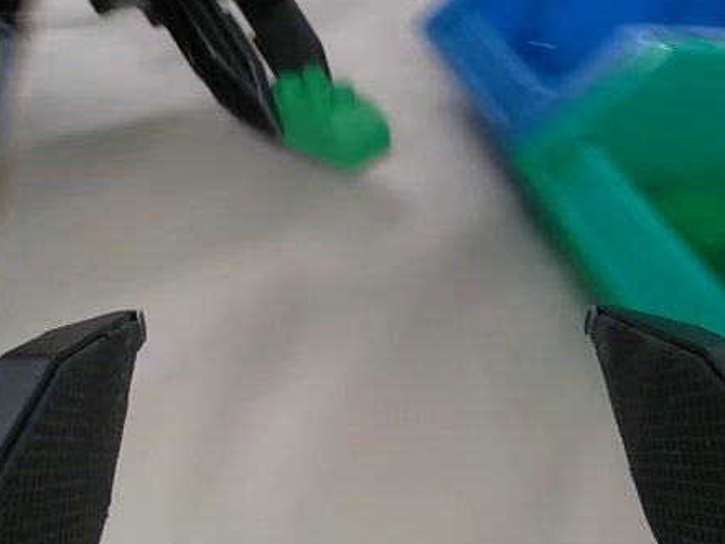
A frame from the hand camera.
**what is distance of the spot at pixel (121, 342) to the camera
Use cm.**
8.9 cm.

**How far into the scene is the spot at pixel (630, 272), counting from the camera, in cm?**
22.2 cm.

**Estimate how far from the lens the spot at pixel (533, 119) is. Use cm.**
26.0 cm.

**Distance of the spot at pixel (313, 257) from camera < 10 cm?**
Nope.

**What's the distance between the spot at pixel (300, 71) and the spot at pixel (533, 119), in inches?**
3.8 in.

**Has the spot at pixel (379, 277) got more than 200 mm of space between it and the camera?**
Yep.

